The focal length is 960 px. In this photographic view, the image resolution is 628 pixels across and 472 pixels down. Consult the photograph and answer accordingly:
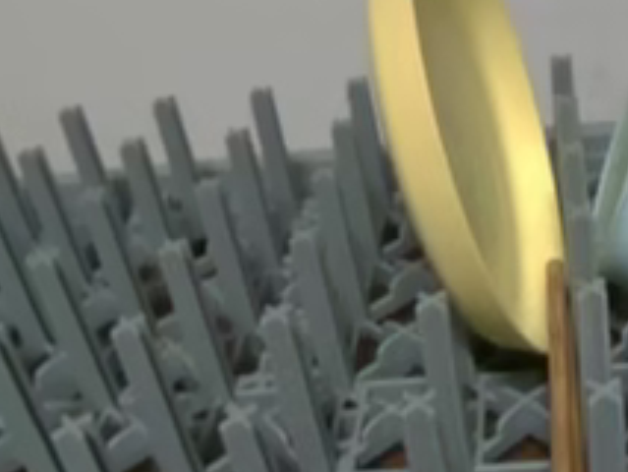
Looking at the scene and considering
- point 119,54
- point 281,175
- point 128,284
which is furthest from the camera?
point 119,54

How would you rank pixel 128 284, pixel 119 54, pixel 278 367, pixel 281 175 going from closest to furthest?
pixel 278 367 → pixel 128 284 → pixel 281 175 → pixel 119 54

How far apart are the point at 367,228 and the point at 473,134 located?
0.103 meters

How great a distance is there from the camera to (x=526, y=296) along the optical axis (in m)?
0.375

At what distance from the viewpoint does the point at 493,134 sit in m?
0.425

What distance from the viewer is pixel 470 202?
370 millimetres

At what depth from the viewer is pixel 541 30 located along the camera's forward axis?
588 mm

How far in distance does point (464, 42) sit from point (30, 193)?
266 millimetres

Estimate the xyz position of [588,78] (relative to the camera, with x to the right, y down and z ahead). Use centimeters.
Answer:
(17.4, -10.0, 59.6)

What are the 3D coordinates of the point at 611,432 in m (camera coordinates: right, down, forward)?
(0.086, 0.056, 0.264)

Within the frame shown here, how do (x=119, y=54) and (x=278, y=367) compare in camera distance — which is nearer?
(x=278, y=367)

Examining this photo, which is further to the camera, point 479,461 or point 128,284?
point 128,284

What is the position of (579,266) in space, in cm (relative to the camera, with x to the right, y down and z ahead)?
(10.5, 1.2, 36.9)

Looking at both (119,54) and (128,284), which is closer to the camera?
(128,284)

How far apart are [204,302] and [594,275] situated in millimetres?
164

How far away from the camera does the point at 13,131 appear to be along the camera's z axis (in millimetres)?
688

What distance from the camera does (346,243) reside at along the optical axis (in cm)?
46.9

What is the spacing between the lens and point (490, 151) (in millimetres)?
416

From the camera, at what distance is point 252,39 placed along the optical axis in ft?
2.052

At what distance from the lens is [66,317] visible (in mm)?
437

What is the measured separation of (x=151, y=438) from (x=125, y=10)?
1.141 ft

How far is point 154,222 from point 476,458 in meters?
0.259

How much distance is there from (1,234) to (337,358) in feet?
0.782
